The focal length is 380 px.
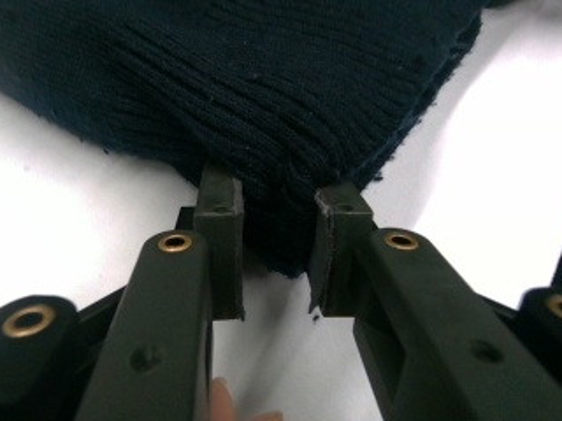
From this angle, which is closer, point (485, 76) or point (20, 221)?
point (20, 221)

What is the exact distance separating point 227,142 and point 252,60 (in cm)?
3.5

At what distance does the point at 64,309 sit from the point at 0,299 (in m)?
0.06

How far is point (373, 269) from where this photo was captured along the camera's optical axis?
0.08 meters

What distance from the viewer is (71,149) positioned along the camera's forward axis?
0.391ft

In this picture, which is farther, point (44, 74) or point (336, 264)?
point (44, 74)

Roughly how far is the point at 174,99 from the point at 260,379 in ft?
0.28

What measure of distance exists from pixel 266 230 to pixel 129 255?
1.80 inches

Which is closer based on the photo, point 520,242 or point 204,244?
point 204,244

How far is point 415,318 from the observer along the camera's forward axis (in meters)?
0.06

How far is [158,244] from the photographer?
0.252ft

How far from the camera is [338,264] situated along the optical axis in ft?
0.29

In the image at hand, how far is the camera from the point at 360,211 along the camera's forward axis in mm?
89

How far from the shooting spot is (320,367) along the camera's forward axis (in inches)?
4.30

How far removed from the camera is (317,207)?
100mm

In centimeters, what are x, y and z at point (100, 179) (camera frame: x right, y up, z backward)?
(-5.7, 1.0, -11.6)

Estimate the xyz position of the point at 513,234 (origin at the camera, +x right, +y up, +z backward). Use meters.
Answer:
(0.080, -0.008, -0.138)
